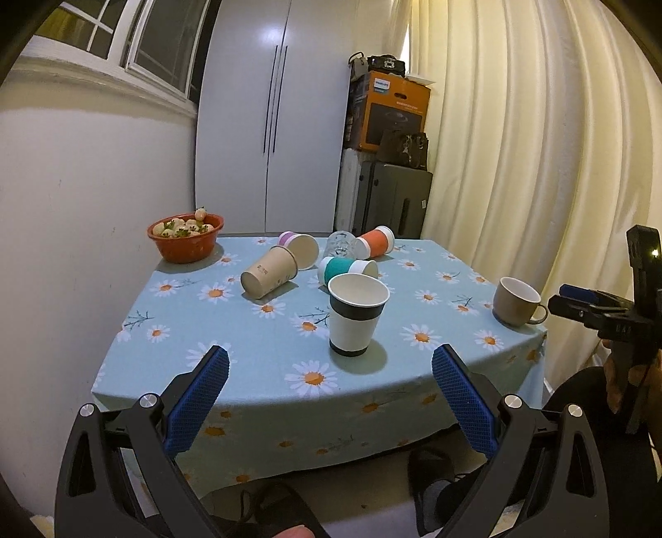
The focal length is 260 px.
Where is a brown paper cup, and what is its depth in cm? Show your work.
Pixel: (277, 267)
Opposite edges: (243, 287), (292, 256)
Size in the image = sqrt((292 - 243)^2 + (287 - 256)^2) = 58 px
Real size: about 10.0 cm
Depth = focal length * real size / size in the image = 260 * 10.0 / 58 = 44.8 cm
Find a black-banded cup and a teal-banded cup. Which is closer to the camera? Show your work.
Black-banded cup: at (364, 288), depth: about 32.9 cm
Teal-banded cup: at (332, 266), depth: about 44.4 cm
Compare the depths: 32.9 < 44.4
Answer: black-banded cup
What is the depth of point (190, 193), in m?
1.47
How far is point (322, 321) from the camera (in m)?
0.39
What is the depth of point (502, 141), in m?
0.84
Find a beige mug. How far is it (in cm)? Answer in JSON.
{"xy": [516, 301], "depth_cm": 38.2}
